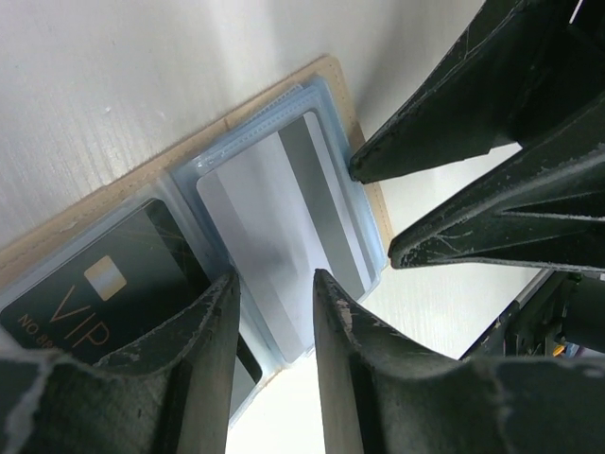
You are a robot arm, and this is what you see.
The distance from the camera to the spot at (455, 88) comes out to 15 centimetres.
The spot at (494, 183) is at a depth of 12 centimetres.
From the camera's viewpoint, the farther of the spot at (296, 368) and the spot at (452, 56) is the spot at (296, 368).
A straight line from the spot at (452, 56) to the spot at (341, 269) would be 9 centimetres long.
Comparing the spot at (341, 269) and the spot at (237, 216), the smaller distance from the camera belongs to the spot at (237, 216).
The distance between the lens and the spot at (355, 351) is 8 centimetres.
